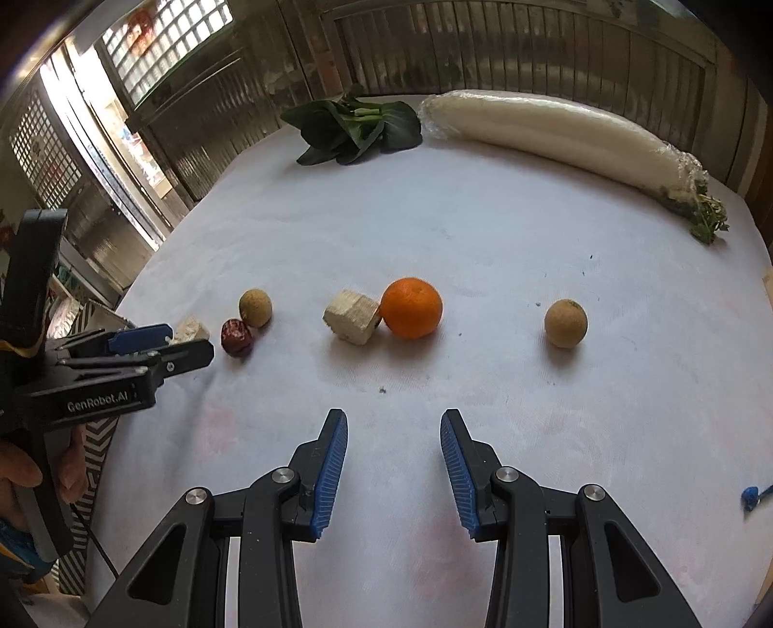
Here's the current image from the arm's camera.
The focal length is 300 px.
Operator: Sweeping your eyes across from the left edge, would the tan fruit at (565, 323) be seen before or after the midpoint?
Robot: after
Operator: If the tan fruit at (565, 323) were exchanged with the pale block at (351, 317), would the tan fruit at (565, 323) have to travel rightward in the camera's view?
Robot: no
